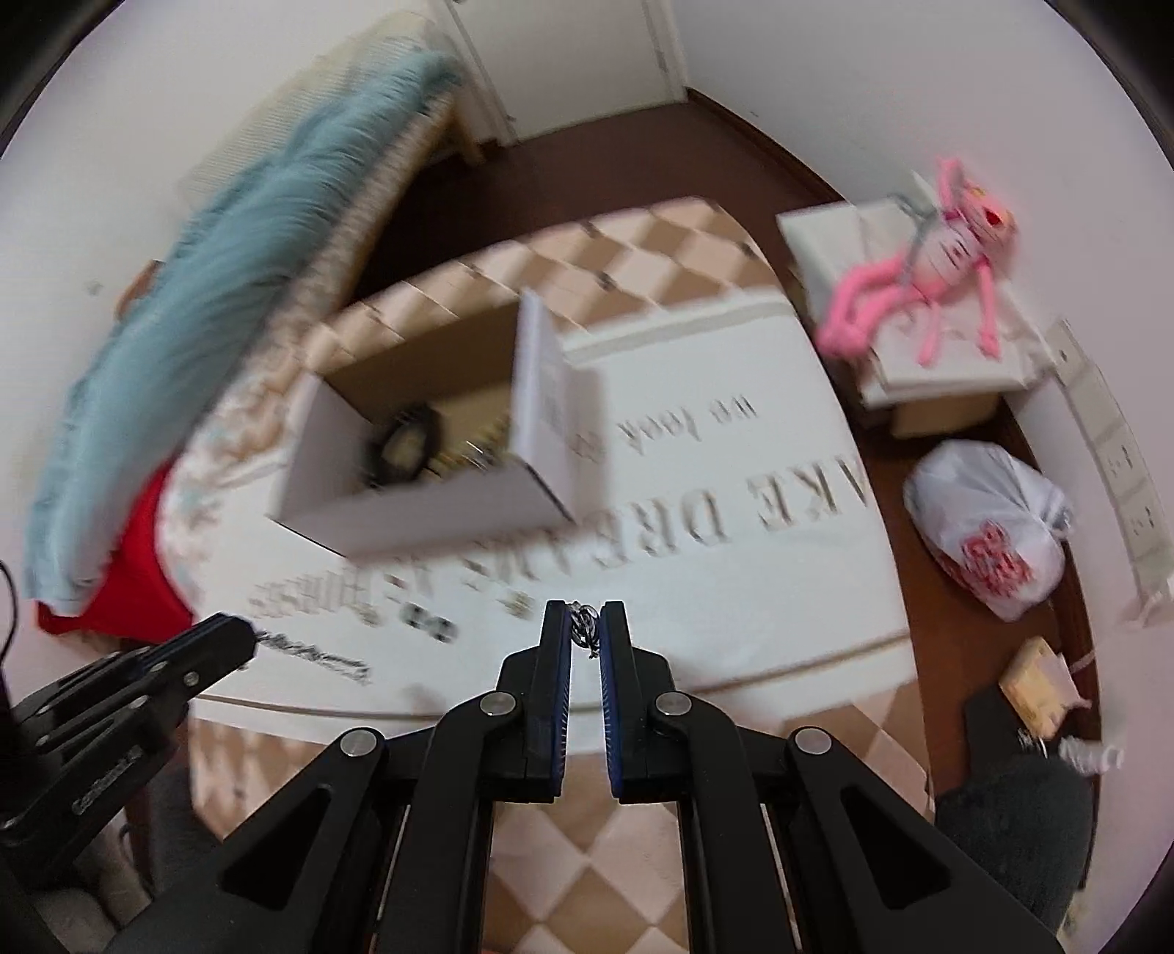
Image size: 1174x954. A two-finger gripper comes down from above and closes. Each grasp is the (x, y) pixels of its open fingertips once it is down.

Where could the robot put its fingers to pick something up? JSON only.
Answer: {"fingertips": [[372, 565], [398, 481]]}

